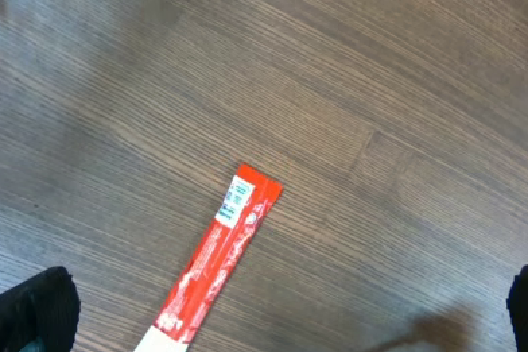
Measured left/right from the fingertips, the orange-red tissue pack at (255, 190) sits 3 cm left.
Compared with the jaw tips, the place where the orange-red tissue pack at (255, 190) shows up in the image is higher.
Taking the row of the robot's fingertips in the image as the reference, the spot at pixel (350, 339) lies below it.
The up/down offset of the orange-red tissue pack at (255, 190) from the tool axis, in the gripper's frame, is 10 cm down.
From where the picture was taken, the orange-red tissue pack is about 31 cm away.
